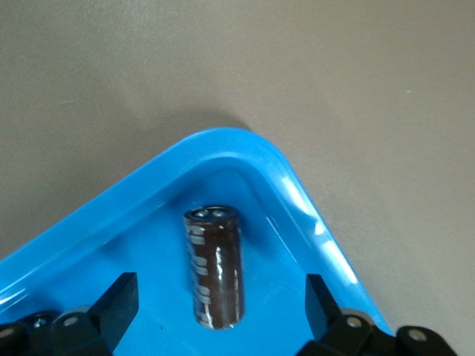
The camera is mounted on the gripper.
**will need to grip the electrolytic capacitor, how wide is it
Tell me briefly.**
It's about 1.0 inches across.

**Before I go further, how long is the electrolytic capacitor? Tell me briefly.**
2.5 inches.

